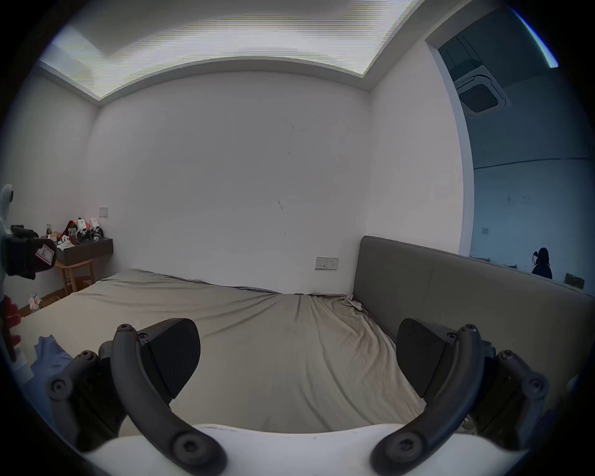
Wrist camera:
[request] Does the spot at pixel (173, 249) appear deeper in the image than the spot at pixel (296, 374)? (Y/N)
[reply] Y
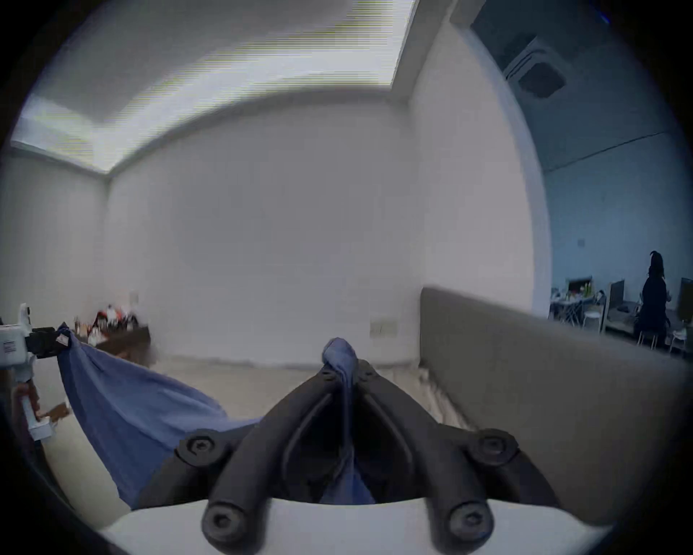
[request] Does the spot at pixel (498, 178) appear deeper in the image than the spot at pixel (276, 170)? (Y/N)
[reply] N
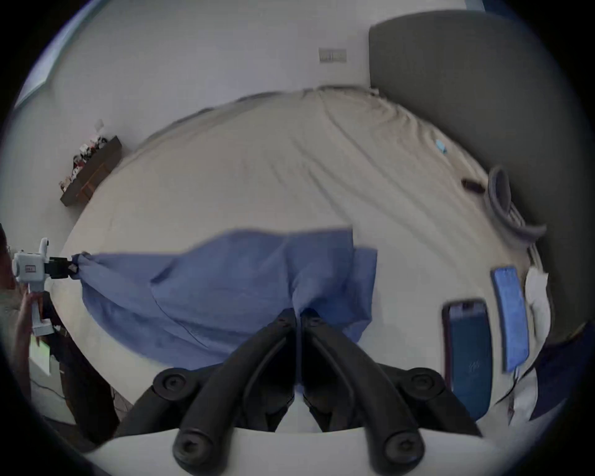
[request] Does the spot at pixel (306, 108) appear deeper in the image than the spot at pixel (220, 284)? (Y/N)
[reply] Y
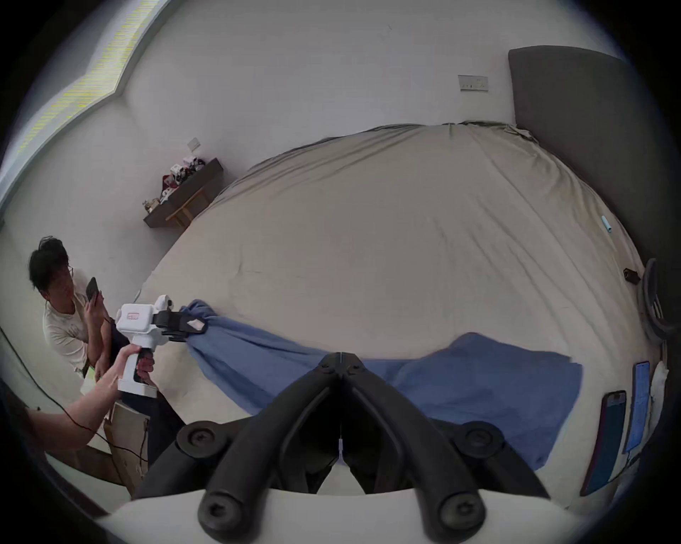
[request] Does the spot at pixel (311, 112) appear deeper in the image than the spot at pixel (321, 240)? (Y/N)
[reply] Y
